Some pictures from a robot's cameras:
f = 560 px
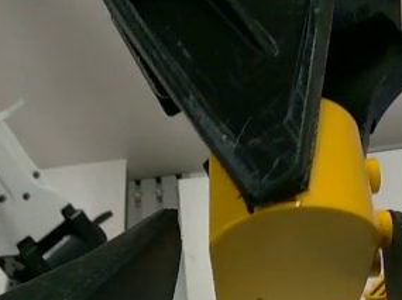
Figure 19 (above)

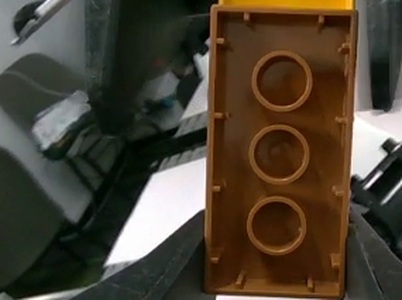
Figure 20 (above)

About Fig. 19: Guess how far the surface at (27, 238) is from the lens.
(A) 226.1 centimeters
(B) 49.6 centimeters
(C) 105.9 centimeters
B
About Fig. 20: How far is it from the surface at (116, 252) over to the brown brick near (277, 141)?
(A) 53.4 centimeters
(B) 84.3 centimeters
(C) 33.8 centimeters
B
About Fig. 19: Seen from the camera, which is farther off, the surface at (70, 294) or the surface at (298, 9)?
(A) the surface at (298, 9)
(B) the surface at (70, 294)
A
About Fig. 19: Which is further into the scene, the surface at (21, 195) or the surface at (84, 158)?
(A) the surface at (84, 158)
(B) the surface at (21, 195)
A
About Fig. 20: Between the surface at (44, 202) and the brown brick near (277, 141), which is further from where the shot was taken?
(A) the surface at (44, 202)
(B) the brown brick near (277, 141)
A
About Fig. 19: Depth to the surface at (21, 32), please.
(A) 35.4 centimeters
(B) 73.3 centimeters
B
